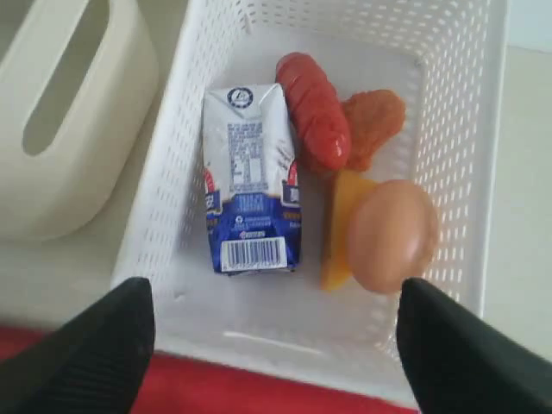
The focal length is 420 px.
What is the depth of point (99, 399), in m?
0.087
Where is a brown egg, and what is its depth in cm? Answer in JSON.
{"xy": [393, 226], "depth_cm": 19.3}
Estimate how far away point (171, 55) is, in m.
0.287
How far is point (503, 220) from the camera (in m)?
0.268
